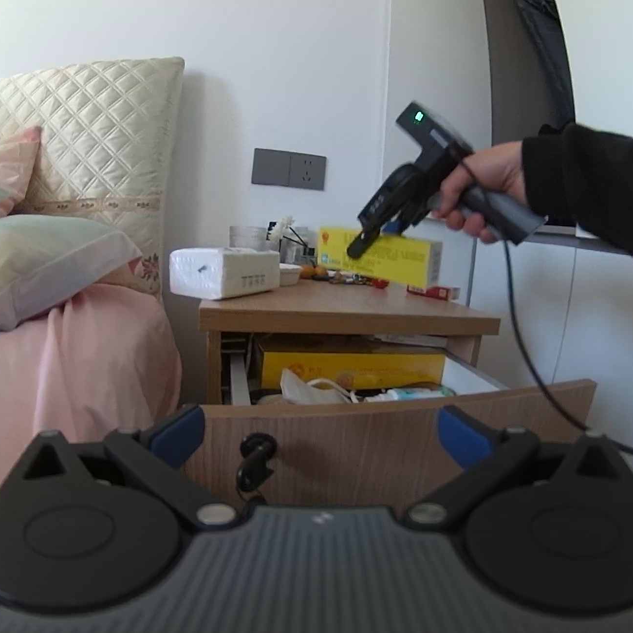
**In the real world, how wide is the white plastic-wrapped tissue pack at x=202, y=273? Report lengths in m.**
around 0.057 m

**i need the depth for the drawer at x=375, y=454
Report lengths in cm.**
around 23.7 cm

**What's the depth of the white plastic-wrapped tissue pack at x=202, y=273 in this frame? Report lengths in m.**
around 0.401 m

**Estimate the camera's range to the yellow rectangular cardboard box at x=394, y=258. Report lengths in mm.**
around 409 mm

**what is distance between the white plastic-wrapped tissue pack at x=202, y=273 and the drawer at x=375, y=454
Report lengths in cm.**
around 28.4 cm

